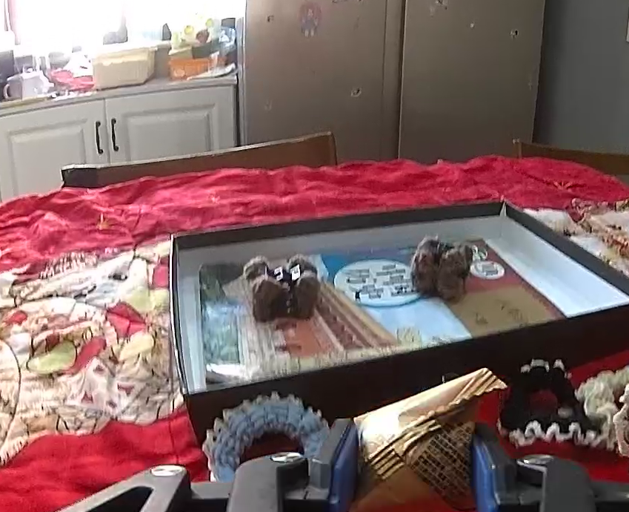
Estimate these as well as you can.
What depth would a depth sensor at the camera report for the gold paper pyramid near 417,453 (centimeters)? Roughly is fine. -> 13
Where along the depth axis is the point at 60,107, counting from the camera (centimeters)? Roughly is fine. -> 172
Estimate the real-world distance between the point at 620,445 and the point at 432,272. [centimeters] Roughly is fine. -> 22
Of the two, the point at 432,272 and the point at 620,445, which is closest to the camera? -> point at 620,445
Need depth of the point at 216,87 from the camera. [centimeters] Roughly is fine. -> 181
